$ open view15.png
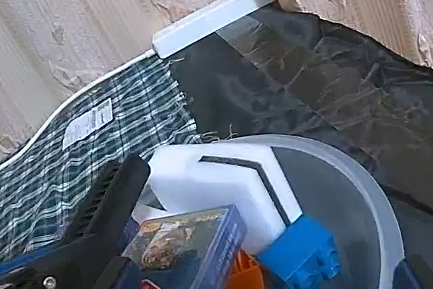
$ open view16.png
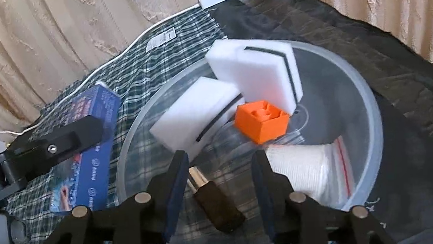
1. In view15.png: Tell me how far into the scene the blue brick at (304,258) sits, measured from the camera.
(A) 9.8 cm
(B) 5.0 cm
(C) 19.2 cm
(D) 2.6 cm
(C)
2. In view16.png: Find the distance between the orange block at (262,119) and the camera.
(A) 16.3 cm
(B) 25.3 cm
(A)
